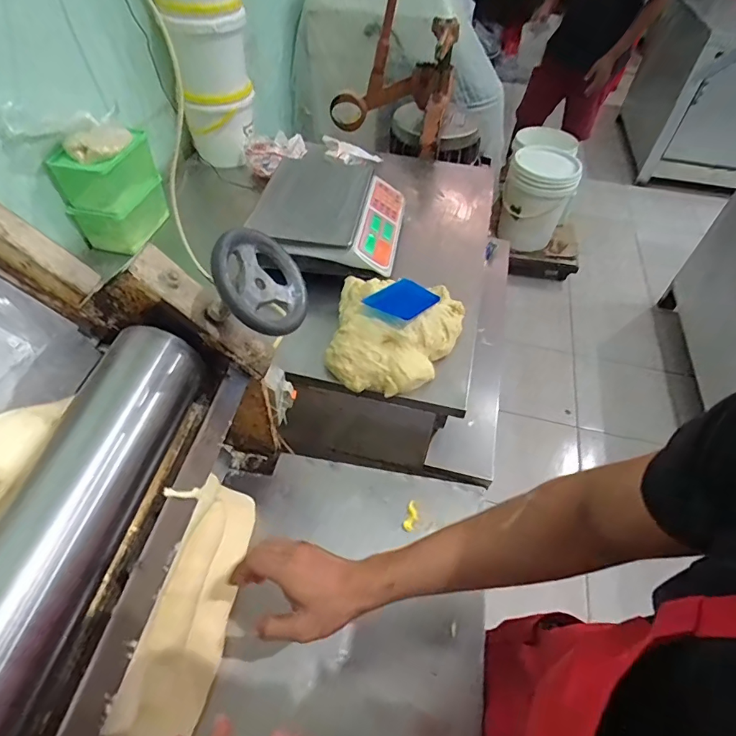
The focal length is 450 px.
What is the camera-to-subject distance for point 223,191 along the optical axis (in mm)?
1155

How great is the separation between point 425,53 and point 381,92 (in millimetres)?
211

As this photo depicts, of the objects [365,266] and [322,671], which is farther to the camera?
[365,266]

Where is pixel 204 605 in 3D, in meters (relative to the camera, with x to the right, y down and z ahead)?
(-0.210, 0.305, 0.581)

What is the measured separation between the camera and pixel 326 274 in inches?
38.07

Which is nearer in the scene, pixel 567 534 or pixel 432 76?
pixel 567 534

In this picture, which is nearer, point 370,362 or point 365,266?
point 370,362

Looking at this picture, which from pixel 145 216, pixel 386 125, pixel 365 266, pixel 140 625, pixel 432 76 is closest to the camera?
pixel 140 625

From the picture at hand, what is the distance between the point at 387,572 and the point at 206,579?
26.2cm

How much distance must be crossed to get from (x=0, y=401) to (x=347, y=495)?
0.486m

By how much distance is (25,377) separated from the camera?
53.6 cm

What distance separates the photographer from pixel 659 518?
0.334 m

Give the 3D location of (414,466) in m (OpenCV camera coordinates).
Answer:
(0.104, 0.218, 1.002)

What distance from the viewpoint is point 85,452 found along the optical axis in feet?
1.482

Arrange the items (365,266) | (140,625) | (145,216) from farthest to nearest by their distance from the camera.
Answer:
(145,216) → (365,266) → (140,625)

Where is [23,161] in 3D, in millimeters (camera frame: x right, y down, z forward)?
(-660, -396, 867)

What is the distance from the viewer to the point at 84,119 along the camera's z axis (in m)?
0.902

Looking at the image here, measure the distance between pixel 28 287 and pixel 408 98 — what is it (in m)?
1.346

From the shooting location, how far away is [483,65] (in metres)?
1.854

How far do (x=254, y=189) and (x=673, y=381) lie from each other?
1.822 m

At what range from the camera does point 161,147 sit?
1205 mm

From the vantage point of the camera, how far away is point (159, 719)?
1.663ft

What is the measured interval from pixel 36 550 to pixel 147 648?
0.667 feet
